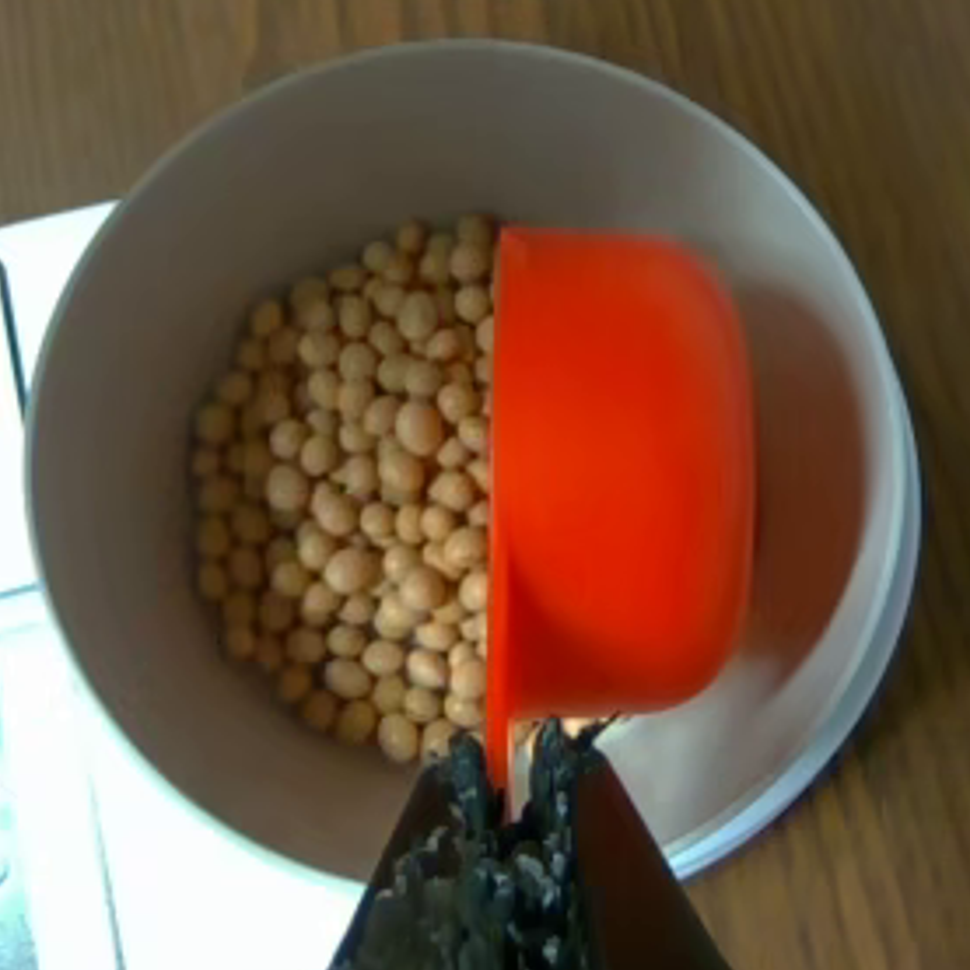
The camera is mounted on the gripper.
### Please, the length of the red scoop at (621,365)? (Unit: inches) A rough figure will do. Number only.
2

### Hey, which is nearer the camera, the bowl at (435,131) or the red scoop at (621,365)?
red scoop

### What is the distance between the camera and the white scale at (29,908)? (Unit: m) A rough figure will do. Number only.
0.20

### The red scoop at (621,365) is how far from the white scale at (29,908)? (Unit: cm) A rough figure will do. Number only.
15

